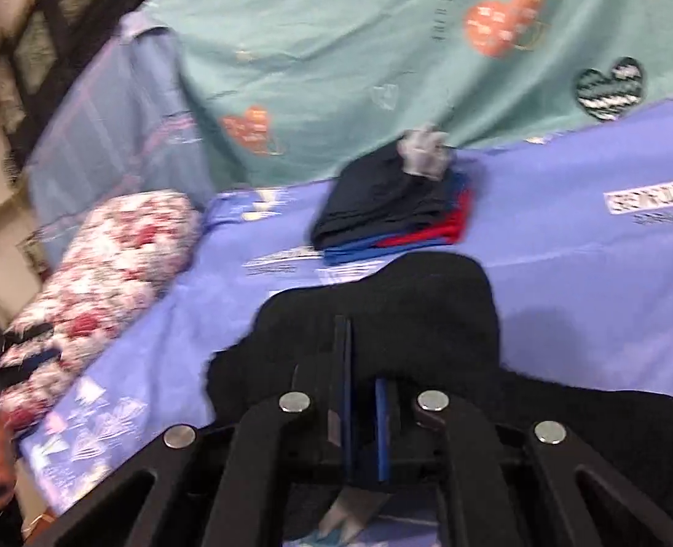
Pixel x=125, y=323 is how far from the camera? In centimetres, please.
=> 75.4
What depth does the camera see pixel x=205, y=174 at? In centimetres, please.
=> 87.1
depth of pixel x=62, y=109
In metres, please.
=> 1.026
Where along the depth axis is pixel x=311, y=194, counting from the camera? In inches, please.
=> 31.4
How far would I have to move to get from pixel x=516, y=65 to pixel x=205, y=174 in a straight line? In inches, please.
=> 28.7
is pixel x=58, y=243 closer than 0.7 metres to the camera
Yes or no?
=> No.
